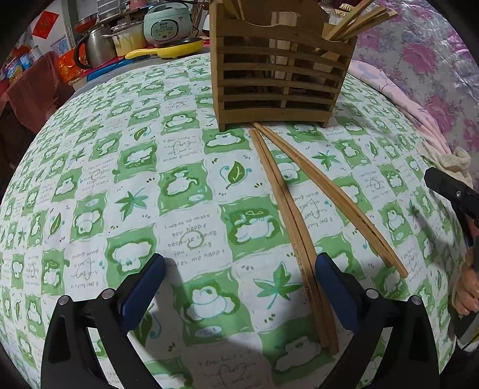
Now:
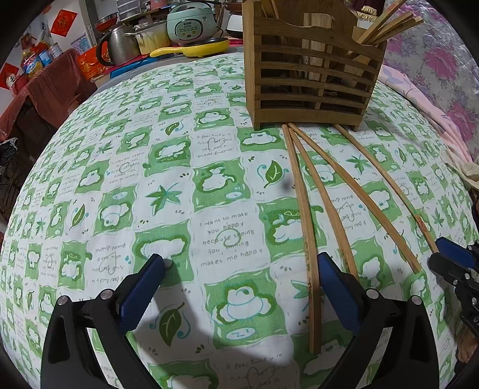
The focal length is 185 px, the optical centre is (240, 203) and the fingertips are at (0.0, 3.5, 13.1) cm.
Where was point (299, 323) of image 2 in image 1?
[265, 321]
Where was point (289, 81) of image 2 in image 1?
[253, 81]
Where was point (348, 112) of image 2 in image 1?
[315, 109]
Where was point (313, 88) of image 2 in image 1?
[278, 86]
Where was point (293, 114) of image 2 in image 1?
[257, 114]
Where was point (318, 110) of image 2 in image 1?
[284, 108]
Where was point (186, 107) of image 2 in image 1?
[154, 111]
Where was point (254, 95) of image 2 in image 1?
[218, 97]
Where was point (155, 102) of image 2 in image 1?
[126, 106]
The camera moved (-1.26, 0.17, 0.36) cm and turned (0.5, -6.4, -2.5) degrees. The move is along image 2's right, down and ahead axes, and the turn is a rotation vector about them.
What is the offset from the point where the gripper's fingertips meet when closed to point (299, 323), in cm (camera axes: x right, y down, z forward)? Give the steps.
Match in image 1: (265, 321)
Lens distortion: too large to triangulate
Estimated depth ≈ 8.9 cm
Right of the camera ≈ 3.5 cm
Down from the camera ≈ 7.1 cm
From the fingertips = (right, down, depth) − fingertips = (3.5, 7.1, 8.9) − (0.0, 3.5, 13.1) = (3.5, 3.6, -4.2) cm
Between the fingers? no
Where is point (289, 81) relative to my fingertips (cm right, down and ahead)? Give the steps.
Match in image 1: (253, 81)
Lens distortion: too large to triangulate
Estimated depth ≈ 13.9 cm
Right of the camera ≈ 4.5 cm
Down from the camera ≈ -11.3 cm
From the fingertips = (right, down, depth) − fingertips = (4.5, -11.3, 13.9) − (0.0, 3.5, 13.1) = (4.5, -14.8, 0.8) cm
Between the fingers? no
